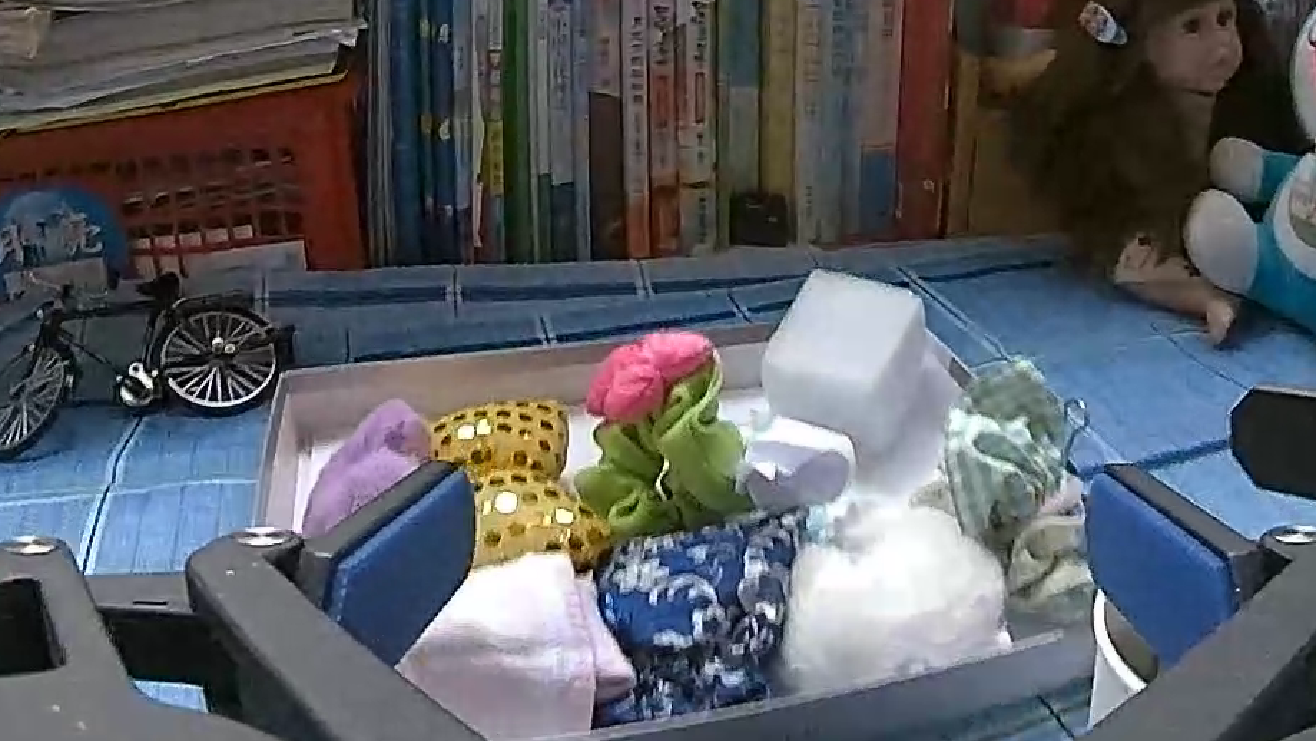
If the robot turns its camera a little to the right, does the white plush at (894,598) move toward the middle of the view? yes
Which image half, right or left, should the arm drop a lid in so it is on the other side from the white plush? left
